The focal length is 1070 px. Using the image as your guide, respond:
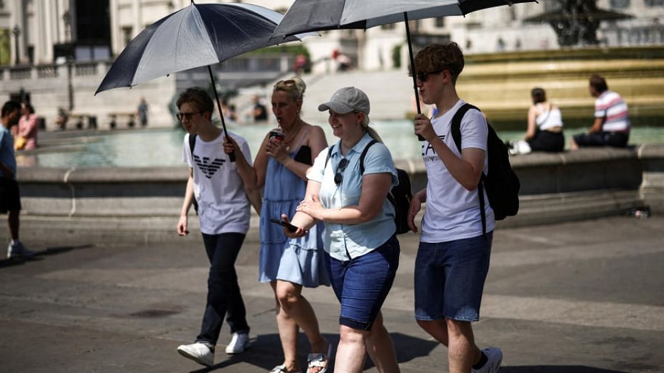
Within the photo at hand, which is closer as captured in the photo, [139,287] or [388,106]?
[139,287]

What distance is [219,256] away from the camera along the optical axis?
7.48m

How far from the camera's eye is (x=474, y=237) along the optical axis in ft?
18.5

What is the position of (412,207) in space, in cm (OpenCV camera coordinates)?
(44, 11, 587)

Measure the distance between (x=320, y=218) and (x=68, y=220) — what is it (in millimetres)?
8795

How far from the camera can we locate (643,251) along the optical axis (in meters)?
11.1

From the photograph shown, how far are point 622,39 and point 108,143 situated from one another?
20898 millimetres

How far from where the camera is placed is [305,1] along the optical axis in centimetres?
602

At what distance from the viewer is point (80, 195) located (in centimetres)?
1385

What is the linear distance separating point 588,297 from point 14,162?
22.1 ft

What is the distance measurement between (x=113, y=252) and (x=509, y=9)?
47520 mm

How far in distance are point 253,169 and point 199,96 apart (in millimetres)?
693

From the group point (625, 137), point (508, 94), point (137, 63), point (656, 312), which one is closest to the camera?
point (137, 63)

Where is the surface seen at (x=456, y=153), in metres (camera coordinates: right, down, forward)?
(0.66, -0.17, 5.63)

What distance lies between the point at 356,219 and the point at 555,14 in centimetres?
2012

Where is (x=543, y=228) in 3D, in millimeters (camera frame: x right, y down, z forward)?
(2572, 517, 13018)

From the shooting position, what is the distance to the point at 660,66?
20.3m

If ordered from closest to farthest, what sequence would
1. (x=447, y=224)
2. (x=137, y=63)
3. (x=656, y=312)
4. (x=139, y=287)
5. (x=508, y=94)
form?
(x=447, y=224)
(x=137, y=63)
(x=656, y=312)
(x=139, y=287)
(x=508, y=94)

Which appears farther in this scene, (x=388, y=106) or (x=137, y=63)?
(x=388, y=106)

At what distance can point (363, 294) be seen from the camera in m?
5.74

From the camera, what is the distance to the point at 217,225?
754cm

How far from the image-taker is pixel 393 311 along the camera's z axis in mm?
9065

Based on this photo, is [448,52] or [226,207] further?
[226,207]
